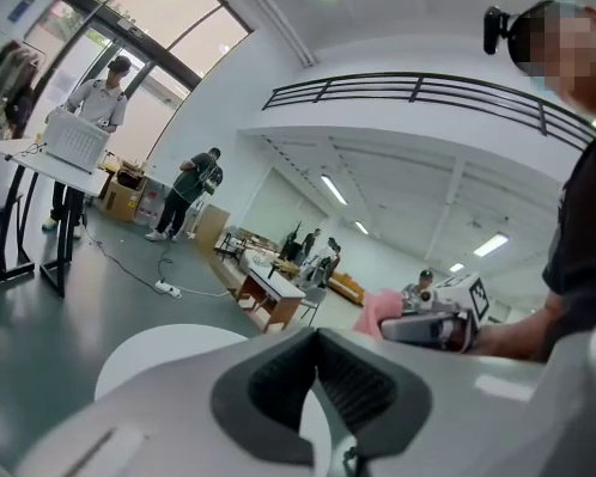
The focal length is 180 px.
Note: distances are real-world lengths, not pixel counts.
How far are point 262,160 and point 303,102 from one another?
1837 millimetres

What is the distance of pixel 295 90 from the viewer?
120.10 inches

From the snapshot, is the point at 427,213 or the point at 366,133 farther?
the point at 427,213

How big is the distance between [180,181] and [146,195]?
79.9 centimetres

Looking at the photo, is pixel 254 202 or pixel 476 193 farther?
pixel 254 202

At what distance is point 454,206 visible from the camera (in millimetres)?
2250

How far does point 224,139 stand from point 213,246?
244.0 cm

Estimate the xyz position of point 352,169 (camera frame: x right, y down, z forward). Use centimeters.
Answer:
(103.2, -134.0, 321.9)

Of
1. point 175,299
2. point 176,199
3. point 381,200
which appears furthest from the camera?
point 381,200

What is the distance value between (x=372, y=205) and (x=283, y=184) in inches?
101.79

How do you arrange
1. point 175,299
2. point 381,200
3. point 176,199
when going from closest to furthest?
point 175,299, point 176,199, point 381,200

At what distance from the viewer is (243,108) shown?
3284 mm

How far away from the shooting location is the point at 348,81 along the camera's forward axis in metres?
2.317

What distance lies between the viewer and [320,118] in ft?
7.031

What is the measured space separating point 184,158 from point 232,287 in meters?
2.585

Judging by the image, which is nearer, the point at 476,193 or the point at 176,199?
the point at 476,193

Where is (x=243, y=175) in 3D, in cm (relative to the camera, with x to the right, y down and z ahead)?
(-130.0, -149.8, 407.3)

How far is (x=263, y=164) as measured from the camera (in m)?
4.323

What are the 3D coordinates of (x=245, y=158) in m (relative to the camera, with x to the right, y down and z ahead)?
(-1.218, -1.845, 3.903)

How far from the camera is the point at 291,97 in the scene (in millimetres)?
2969

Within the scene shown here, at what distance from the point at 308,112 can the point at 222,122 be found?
6.403 ft

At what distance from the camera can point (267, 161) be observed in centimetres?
435.4

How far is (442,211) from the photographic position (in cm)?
259.1
